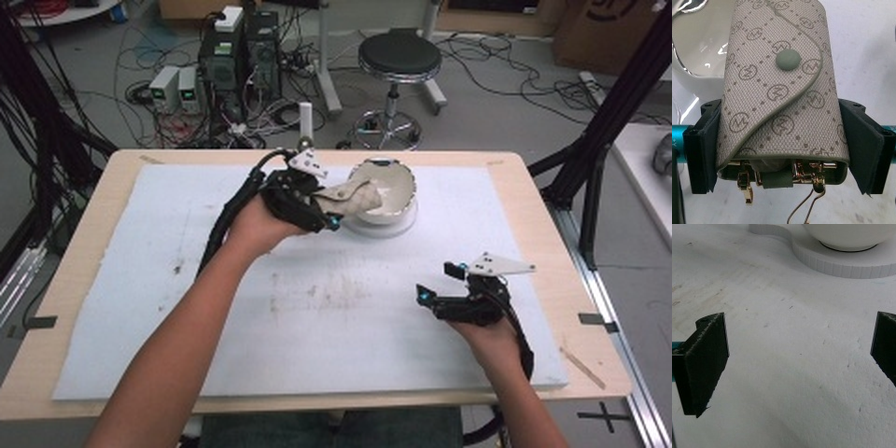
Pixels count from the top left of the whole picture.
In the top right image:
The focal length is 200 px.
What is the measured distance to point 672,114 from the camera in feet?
0.851

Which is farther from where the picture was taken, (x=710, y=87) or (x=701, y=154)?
(x=710, y=87)

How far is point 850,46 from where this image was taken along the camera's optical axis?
0.324 meters

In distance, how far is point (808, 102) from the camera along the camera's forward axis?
0.265ft

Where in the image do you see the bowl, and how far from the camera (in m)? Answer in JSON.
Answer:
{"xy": [693, 49], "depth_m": 0.223}

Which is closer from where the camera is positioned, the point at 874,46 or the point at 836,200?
the point at 836,200

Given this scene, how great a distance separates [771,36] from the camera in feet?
0.283

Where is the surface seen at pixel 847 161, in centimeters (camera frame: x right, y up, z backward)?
(2.6, -2.0, -8.5)

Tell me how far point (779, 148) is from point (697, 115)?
20.1 cm

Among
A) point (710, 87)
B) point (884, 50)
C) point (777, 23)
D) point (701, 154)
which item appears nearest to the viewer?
point (701, 154)

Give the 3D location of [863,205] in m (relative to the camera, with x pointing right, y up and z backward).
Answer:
(0.080, -0.096, -0.215)

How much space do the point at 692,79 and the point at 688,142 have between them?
13.7 centimetres

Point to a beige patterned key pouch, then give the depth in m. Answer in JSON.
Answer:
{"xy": [780, 88], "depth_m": 0.076}

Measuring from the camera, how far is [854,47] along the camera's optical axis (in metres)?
0.324

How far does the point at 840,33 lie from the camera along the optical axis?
0.338 meters

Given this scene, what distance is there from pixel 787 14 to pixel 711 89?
124mm

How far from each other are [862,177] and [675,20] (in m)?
0.207

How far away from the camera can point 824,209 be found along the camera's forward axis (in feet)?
0.695

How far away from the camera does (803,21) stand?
9.9cm
